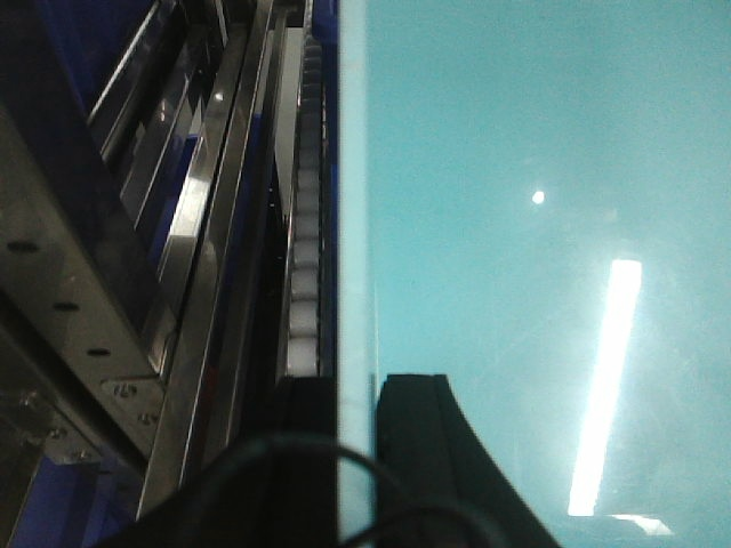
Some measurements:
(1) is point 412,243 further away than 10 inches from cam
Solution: No
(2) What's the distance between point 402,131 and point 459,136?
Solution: 0.9 inches
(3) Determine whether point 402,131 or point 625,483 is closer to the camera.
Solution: Point 625,483
